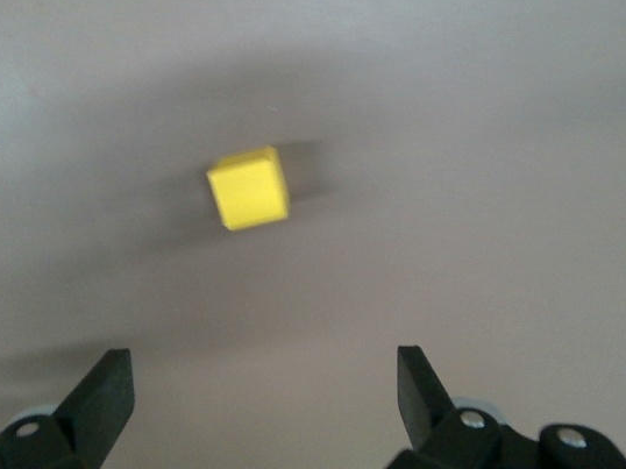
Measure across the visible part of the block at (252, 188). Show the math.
Actual span ≈ 5.8 cm
Edges: (214, 198), (284, 180)
Apparent span = √((284 - 214)² + (198 - 180)²) = 72 px
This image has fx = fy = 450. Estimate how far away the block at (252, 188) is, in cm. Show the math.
Depth = focal length × actual span / apparent span = 450 × 5.8 / 72 = 36.2 cm
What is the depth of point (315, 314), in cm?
44.2
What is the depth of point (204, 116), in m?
0.381
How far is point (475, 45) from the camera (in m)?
0.357
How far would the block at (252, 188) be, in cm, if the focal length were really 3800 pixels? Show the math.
Depth = focal length × actual span / apparent span = 3800 × 5.8 / 72 = 306.1 cm
